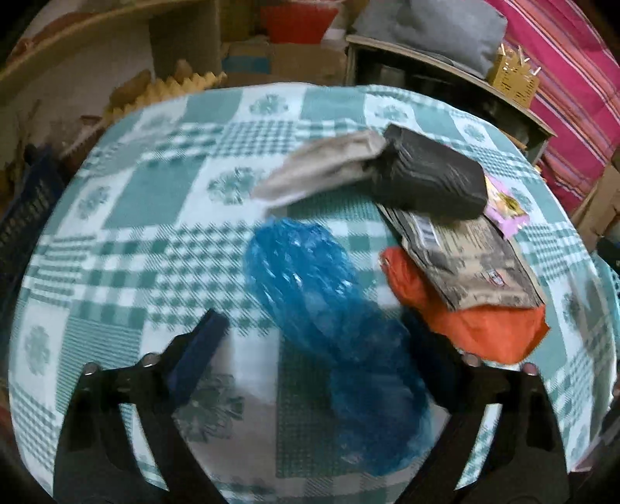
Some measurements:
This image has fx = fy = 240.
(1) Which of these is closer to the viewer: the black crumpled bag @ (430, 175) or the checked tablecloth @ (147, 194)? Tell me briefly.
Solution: Looks like the black crumpled bag.
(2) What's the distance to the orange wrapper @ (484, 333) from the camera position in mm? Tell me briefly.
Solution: Estimated at 110 mm.
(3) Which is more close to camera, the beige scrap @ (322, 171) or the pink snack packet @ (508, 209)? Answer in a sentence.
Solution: Pretty sure it's the beige scrap.
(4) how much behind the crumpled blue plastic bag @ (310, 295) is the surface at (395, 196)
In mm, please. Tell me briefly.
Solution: Approximately 49 mm.
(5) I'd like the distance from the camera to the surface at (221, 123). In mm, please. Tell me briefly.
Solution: Depth: 231 mm.
